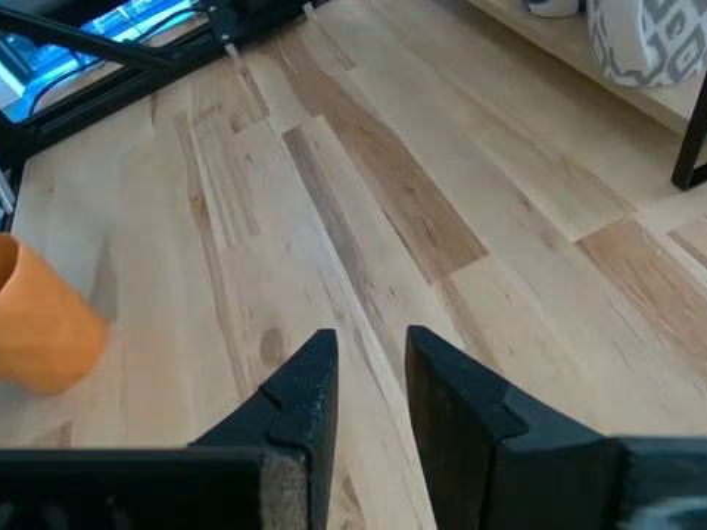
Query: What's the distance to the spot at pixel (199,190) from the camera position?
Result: about 17.5 inches
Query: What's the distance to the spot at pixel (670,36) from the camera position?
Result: about 10.2 inches
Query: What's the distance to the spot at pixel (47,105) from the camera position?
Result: about 25.7 inches
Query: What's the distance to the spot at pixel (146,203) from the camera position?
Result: about 18.0 inches
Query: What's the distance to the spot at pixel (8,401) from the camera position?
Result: about 13.9 inches
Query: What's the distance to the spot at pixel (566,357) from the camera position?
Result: about 10.2 inches
